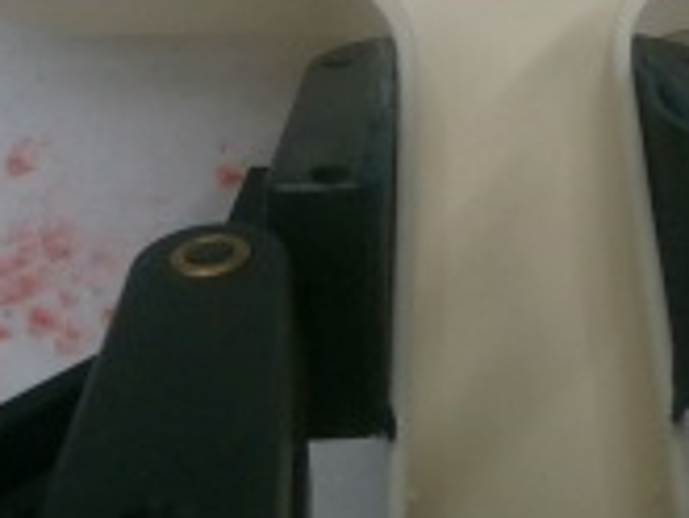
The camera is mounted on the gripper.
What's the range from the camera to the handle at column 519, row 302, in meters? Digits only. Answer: 0.105
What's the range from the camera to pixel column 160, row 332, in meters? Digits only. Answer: 0.063
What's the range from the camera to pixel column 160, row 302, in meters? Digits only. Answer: 0.066
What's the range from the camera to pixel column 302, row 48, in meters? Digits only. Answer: 0.141
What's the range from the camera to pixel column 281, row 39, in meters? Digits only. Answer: 0.142
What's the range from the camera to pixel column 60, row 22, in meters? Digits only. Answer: 0.116
